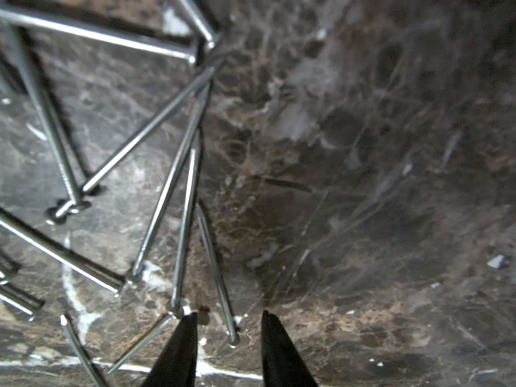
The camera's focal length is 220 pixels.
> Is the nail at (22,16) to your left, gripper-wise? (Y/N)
Y
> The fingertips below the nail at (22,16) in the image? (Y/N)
Y
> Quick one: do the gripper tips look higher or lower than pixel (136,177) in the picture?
lower
